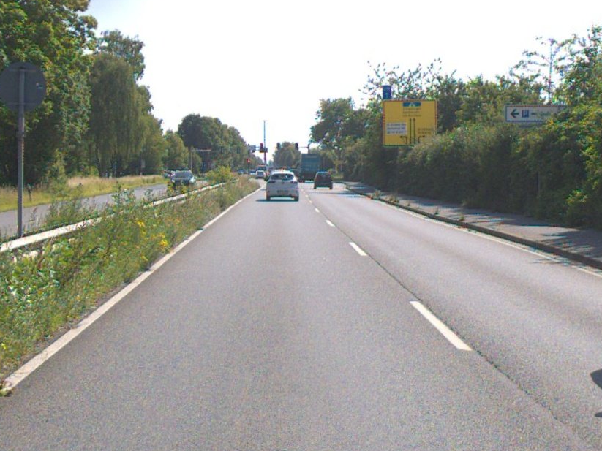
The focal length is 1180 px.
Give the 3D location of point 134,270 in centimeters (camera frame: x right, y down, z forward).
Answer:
(-240, 61, 1700)

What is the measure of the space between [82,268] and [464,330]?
13.7ft

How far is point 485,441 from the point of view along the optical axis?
276 inches

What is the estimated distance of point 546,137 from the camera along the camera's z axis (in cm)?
3609

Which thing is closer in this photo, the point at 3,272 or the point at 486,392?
the point at 486,392

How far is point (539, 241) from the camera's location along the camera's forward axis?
2682 cm

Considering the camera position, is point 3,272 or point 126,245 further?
point 126,245

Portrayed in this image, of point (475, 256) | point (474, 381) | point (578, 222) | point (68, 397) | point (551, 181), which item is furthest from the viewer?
point (551, 181)

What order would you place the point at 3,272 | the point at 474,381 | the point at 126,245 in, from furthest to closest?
the point at 126,245 > the point at 3,272 > the point at 474,381

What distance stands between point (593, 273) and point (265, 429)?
1356cm

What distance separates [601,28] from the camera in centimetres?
3796

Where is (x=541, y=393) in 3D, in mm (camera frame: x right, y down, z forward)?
(1770, 1179, 8742)

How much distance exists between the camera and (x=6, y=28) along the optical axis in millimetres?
53409

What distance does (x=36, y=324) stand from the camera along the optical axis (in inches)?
410

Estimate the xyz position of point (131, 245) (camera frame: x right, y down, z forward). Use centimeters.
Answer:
(-260, 28, 1814)

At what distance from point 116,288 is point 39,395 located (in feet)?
24.5

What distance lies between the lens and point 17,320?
10023 mm

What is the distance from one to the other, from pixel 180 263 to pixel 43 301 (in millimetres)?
8944

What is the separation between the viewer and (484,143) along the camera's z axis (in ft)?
154

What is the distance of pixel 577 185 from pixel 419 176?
35897 millimetres

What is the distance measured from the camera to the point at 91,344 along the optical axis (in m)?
10.8

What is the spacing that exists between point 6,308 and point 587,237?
62.9 feet

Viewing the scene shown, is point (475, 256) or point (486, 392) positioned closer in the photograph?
point (486, 392)
